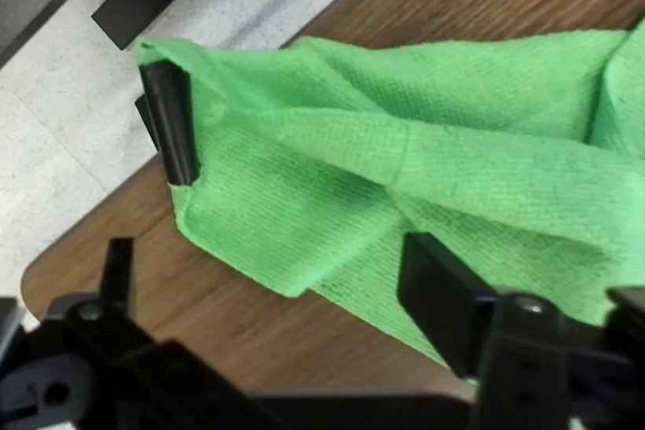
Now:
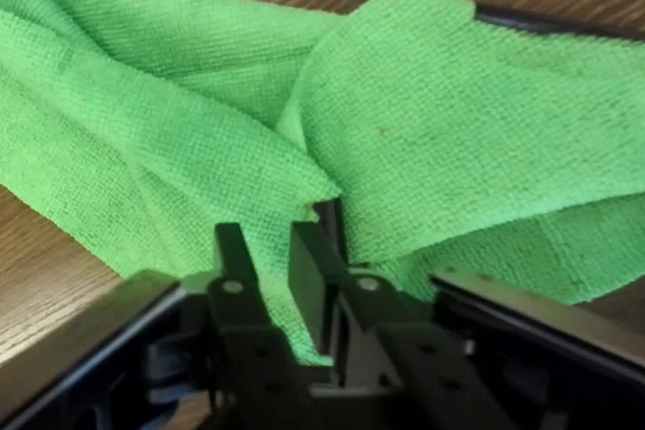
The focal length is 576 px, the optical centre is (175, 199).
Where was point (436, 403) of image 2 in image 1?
on the gripper
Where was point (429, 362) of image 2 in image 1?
on the gripper
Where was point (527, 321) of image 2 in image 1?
on the gripper
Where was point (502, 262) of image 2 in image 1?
out of view
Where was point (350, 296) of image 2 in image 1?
on the gripper
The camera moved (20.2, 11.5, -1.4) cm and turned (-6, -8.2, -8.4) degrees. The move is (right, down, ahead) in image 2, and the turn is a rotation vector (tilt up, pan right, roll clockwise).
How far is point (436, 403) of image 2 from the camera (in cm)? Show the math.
Same point in image 1: it moves with the camera, so can't triangulate
Depth by eye ≈ 8.1 cm
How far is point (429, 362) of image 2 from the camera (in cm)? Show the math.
Same point in image 1: it moves with the camera, so can't triangulate
Depth by eye ≈ 9.1 cm
